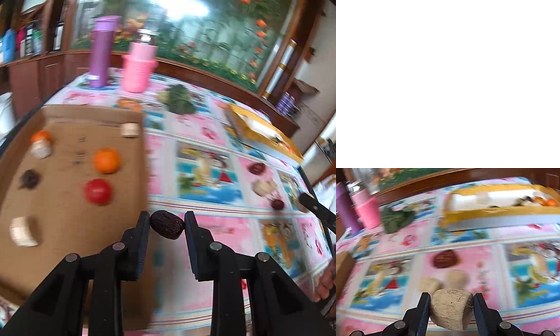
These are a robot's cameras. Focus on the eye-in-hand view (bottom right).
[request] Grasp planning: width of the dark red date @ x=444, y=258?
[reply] 4.6 centimeters
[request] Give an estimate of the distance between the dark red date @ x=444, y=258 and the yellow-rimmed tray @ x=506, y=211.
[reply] 15.0 centimeters
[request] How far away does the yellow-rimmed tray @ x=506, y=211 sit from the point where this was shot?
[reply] 26.3 centimeters
